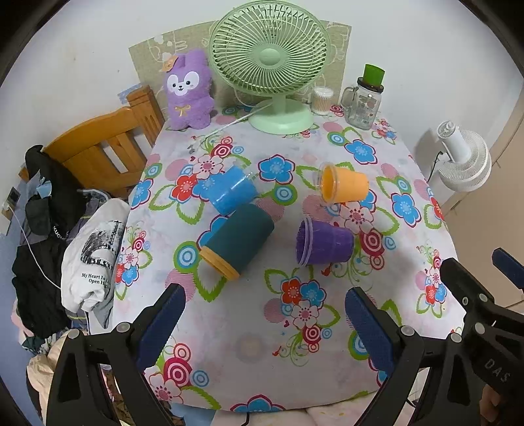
The orange cup at x=344, y=188 to the teal cup at x=237, y=244, how far (centimetres)? A rough figure will do.
Answer:
Approx. 19 cm.
Range to the blue cup at x=232, y=195 (centimetres)? A rough figure will do.
Answer:
Approx. 31 cm.
Please check if the teal cup at x=237, y=244's width goes beyond 10 cm.
Answer:
No.
Work out how long the teal cup at x=237, y=244 is. I need it in centimetres. A rough figure will do.
Answer:
Approx. 11 cm.
Range to the teal cup at x=237, y=244 (centimetres)? A rough figure will do.
Answer:
Approx. 27 cm.
What distance is there between the blue cup at x=232, y=195 and the floral tablecloth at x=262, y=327 (centimetres)? A rough figure will do.
Answer:
Approx. 21 cm.
